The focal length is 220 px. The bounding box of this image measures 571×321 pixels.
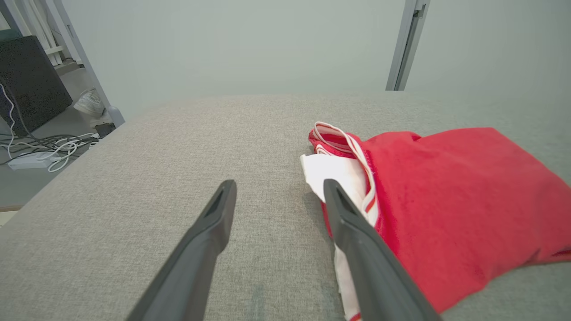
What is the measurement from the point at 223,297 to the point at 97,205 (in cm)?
17.4

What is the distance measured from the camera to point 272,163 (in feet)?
0.807

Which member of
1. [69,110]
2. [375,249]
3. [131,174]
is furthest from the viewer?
[69,110]

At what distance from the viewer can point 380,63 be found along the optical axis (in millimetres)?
667

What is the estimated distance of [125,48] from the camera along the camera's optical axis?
65.6 cm

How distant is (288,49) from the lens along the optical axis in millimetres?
648

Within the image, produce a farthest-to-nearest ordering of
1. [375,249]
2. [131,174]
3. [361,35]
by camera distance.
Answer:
[361,35] > [131,174] > [375,249]

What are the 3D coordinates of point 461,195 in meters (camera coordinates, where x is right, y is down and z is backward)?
(0.131, 0.019, -0.159)

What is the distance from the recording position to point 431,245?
14.2cm

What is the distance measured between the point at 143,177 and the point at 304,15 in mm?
596

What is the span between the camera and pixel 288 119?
1.090 feet

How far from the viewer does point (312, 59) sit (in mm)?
665

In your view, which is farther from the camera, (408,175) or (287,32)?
(287,32)

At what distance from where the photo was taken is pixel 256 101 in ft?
1.342

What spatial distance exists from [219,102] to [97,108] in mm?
1048

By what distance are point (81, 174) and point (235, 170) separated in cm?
20.5

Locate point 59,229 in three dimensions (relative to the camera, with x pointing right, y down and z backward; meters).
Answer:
(-0.217, 0.058, -0.200)

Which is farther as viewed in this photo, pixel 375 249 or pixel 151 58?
pixel 151 58

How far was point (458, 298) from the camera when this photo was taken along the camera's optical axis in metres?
0.126

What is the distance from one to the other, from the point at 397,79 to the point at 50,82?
199.2 cm

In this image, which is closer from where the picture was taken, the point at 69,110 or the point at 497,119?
the point at 497,119

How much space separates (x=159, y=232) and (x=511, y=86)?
1.032 metres

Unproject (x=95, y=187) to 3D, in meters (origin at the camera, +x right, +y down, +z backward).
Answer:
(-0.215, 0.021, -0.241)
